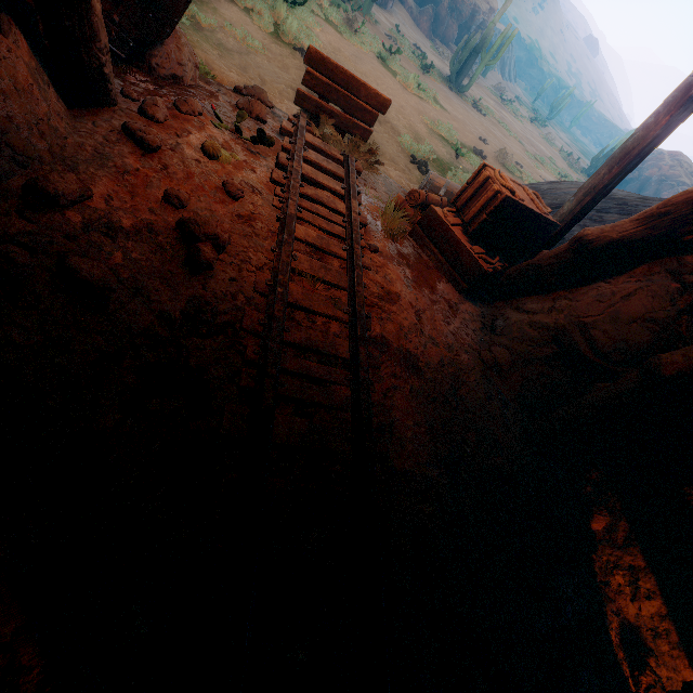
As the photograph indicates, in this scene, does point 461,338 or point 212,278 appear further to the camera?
point 461,338

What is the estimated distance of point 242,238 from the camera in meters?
2.88

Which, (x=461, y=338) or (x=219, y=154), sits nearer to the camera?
(x=219, y=154)

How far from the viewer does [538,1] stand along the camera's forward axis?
63812 millimetres

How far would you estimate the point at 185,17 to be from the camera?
5660 millimetres

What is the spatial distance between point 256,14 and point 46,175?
343 inches

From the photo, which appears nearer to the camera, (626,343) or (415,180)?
(626,343)

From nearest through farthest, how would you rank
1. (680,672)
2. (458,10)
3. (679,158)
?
(680,672)
(458,10)
(679,158)

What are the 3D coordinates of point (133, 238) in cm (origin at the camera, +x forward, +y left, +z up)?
(235, 144, 73)

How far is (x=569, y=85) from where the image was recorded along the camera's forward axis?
6234 centimetres

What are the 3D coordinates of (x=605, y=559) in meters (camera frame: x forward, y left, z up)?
(3.06, -2.29, -1.88)

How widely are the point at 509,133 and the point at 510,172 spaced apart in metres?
7.89

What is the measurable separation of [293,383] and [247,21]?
29.5ft

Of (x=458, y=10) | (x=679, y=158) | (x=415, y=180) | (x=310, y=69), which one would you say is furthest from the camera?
(x=679, y=158)

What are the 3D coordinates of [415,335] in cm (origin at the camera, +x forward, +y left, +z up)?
(342, -68, 11)

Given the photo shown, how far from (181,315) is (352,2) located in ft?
64.7

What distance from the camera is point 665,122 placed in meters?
3.43

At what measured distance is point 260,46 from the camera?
6883 mm

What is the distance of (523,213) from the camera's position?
399cm

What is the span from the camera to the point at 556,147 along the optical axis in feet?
88.9

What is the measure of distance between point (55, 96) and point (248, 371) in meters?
2.38

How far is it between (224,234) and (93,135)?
1.17 metres

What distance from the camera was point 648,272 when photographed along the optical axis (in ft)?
10.6
